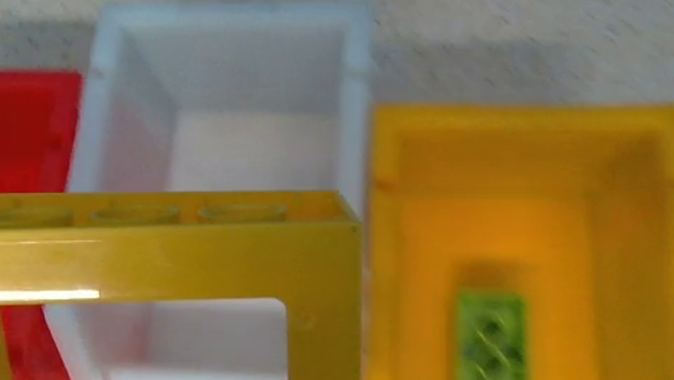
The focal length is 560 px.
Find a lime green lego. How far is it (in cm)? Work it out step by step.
Pixel: (490, 317)
Opposite edges: (457, 364), (526, 364)
Size in the image = 526 − 457 = 69 px
True size ≈ 3.0 cm
Depth = focal length × true size ÷ size in the image = 560 × 3.0 ÷ 69 = 24.3 cm
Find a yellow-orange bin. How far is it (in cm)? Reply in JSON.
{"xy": [556, 206], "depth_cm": 28.3}
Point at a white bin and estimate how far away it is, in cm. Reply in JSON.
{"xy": [209, 97], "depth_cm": 30.2}
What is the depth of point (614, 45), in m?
0.307
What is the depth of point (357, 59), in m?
0.231
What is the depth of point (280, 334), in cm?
28.2
